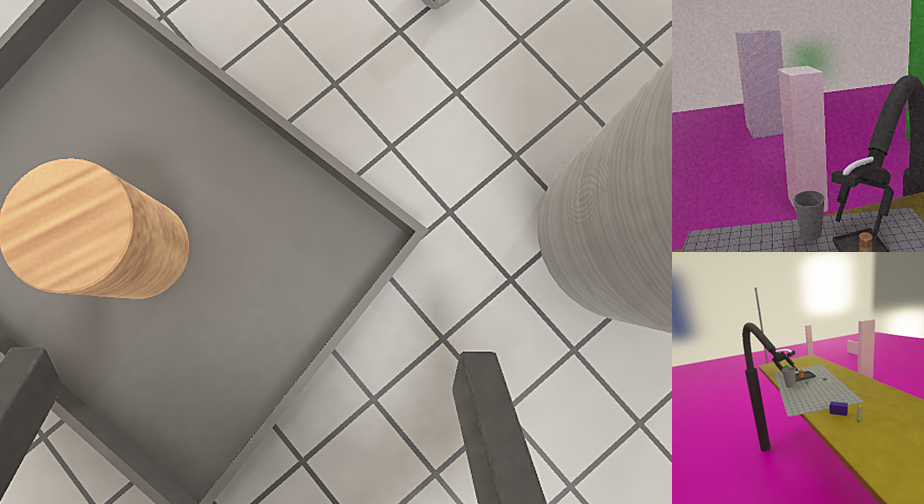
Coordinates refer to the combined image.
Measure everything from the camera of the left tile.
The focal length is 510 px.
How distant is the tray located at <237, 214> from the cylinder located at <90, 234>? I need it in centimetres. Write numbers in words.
Five centimetres.
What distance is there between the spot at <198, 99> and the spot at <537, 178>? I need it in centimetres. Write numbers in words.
Eleven centimetres.
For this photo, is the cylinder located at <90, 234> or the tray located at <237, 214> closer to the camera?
The cylinder.
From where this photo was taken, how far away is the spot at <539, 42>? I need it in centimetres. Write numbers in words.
Seventeen centimetres.
